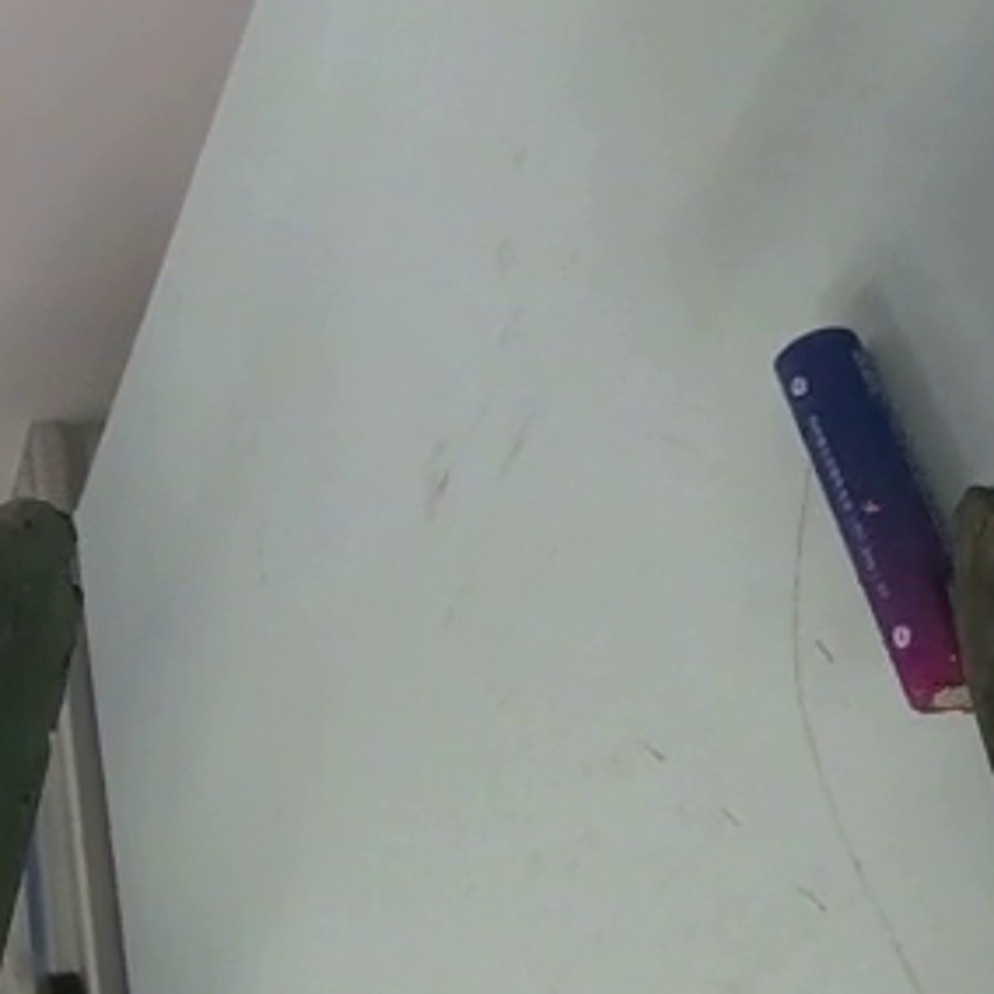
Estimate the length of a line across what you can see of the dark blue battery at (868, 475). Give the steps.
Physical span: about 4.4 cm
Opposite edges: (812, 334), (962, 708)
Span in pixels = sqrt((962 - 812)^2 + (708 - 334)^2) = 403 px
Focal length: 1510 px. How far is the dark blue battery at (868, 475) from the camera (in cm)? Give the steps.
Depth = focal length * physical span / span in pixels = 1510 * 4.4 / 403 = 16.5 cm
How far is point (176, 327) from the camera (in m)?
0.428
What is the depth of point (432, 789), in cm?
26.2
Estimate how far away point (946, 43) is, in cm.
16.4
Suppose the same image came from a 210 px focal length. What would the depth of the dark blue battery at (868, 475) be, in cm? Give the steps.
Depth = focal length * physical span / span in pixels = 210 * 4.4 / 403 = 2.3 cm
